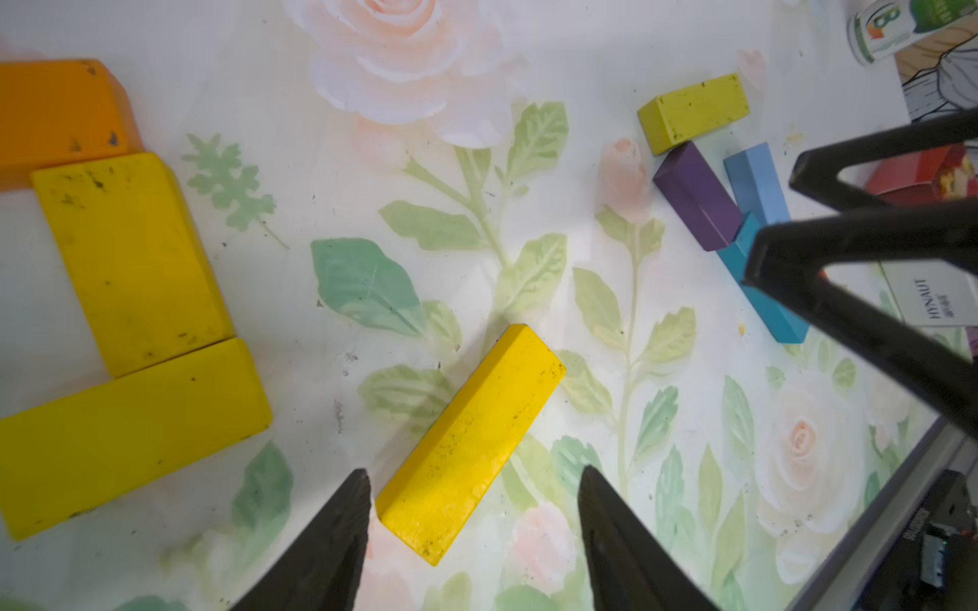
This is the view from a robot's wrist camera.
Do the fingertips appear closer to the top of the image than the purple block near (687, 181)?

no

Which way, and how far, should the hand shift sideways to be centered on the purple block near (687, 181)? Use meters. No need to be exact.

0.13 meters to the right

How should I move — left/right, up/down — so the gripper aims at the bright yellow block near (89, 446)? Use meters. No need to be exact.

0.11 meters to the left, 0.01 meters up

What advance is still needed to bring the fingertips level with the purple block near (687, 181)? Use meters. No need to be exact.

approx. 0.15 meters

